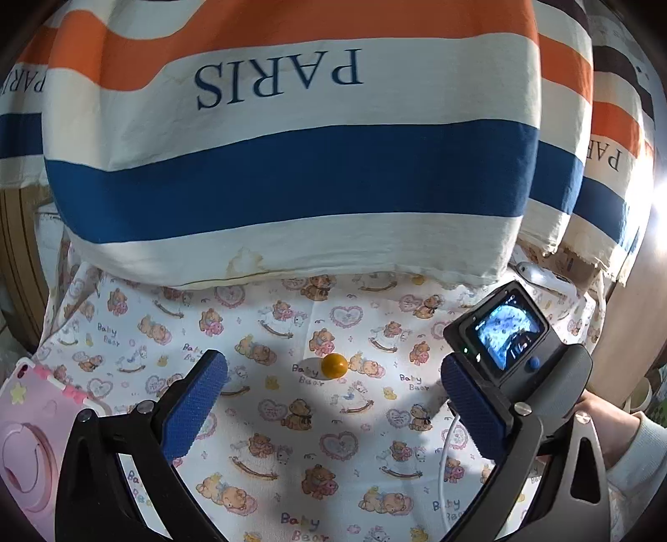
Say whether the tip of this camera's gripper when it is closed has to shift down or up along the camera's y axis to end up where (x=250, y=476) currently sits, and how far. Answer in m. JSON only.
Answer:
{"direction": "down", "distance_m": 0.127}

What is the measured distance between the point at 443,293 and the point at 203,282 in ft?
0.810

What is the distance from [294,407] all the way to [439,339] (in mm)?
205

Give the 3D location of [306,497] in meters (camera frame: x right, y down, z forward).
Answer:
(-0.021, 0.176, 0.149)

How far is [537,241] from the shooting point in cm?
20.0

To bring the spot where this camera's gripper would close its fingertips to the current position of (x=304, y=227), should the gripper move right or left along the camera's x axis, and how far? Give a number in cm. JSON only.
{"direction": "left", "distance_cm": 1.9}

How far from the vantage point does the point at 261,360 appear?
27.4 cm

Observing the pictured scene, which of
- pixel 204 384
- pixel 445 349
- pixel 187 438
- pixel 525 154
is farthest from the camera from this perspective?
pixel 445 349

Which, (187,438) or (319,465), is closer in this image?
(187,438)

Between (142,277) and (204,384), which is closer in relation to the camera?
(204,384)

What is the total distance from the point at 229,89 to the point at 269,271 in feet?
0.468

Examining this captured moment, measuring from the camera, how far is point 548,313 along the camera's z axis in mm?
316

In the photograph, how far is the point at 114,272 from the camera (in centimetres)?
15.4

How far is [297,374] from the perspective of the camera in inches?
10.58

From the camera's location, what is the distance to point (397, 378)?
0.957ft

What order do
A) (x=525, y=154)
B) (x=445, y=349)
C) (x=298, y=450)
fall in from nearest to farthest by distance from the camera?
(x=525, y=154)
(x=298, y=450)
(x=445, y=349)

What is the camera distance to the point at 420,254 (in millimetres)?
173

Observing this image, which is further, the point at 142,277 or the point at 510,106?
the point at 142,277

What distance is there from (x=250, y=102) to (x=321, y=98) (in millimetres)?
52

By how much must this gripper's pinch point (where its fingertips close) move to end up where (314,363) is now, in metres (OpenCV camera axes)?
(-0.020, 0.065, 0.155)

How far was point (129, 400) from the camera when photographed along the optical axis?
0.179 metres

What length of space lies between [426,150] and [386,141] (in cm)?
2.9

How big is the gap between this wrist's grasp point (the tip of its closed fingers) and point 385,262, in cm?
8.4

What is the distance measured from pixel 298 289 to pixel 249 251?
3.78 inches

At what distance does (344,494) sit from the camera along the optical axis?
0.157 metres

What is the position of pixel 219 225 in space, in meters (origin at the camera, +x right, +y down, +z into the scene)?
(-0.084, -0.039, 0.173)

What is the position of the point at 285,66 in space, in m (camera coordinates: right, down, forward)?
(-0.034, -0.155, 0.137)
